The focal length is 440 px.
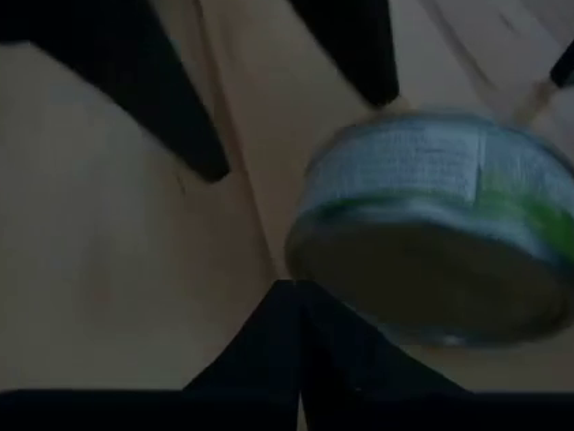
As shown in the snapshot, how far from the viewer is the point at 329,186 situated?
0.122 m

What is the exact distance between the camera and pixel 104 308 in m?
0.169

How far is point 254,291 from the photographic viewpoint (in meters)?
0.179

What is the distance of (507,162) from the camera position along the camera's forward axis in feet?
0.381

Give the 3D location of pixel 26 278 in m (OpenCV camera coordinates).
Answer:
(-0.107, 0.026, 0.172)

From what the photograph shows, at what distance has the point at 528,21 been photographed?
0.293m

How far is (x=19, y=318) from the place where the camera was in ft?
0.535

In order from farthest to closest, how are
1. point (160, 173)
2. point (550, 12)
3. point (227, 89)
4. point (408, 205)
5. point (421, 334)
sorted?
point (550, 12)
point (227, 89)
point (160, 173)
point (421, 334)
point (408, 205)

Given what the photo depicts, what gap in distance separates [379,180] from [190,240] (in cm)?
10.1

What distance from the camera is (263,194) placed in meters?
0.205

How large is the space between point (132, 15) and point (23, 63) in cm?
18.0

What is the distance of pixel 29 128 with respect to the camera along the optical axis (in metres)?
0.213

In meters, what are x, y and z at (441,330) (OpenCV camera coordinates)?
(0.049, 0.037, 0.145)

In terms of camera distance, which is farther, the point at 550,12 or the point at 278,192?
the point at 550,12

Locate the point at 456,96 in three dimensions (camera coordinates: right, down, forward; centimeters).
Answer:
(9.2, -6.5, 25.0)

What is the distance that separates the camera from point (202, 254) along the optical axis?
186 millimetres

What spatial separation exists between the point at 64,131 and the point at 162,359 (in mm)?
128

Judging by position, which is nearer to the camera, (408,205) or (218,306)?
(408,205)

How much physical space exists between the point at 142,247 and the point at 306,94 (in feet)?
0.397

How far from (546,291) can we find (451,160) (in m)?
0.045

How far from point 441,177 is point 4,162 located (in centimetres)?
19.5

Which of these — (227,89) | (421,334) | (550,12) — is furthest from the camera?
(550,12)

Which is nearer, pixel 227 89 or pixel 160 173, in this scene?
pixel 160 173
